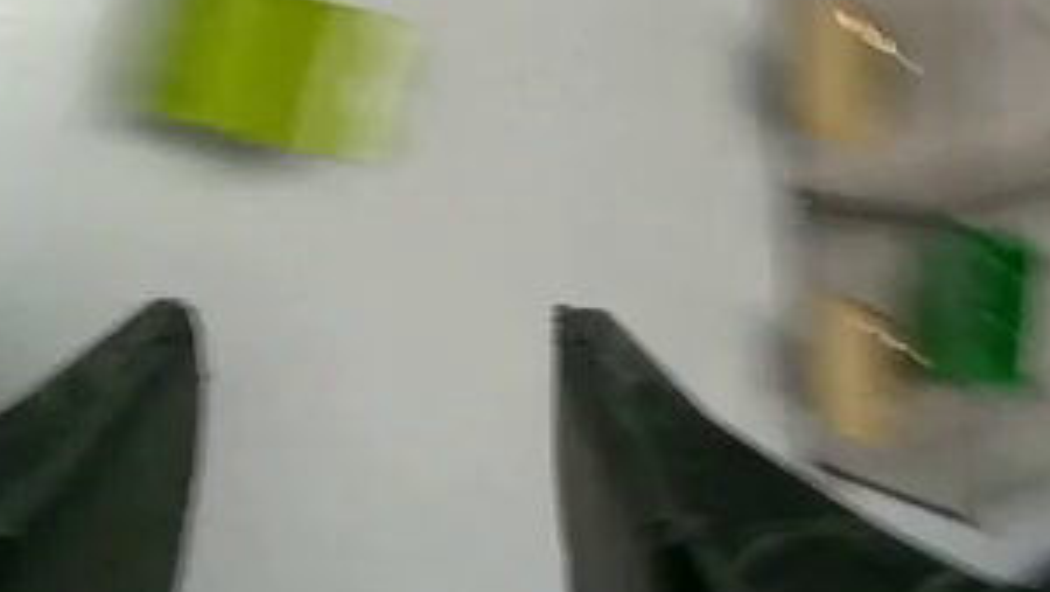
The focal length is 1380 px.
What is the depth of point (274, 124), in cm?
27.9
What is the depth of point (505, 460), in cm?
35.3
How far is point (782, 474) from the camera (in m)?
0.095
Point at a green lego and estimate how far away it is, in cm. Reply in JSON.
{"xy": [974, 271], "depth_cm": 35.9}
